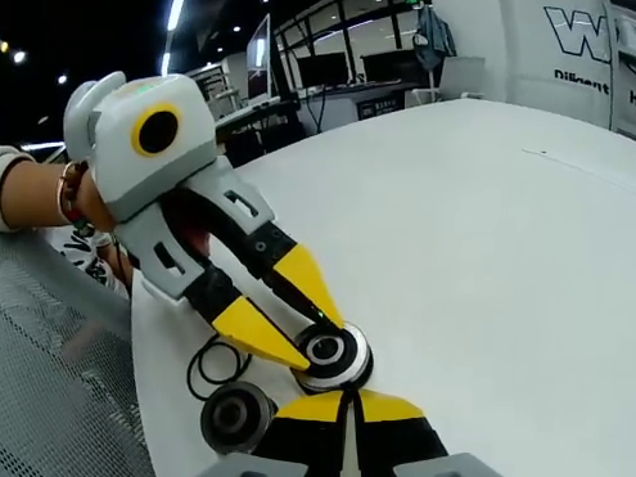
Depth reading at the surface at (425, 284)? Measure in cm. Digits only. 17.0
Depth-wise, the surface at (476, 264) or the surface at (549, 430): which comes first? surface at (549, 430)
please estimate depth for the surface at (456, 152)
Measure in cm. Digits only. 36.7
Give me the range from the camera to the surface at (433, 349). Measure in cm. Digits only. 12.9
